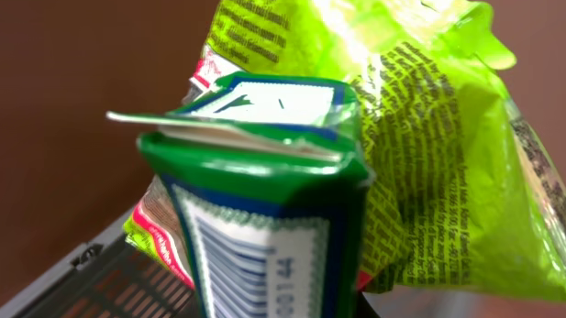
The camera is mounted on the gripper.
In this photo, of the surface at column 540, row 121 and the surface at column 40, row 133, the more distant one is the surface at column 540, row 121.
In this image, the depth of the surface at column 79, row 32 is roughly 32.1 cm.
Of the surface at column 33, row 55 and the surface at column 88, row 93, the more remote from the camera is the surface at column 88, row 93.
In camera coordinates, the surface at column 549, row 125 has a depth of 40.9 cm.
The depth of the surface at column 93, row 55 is 33.8 cm.
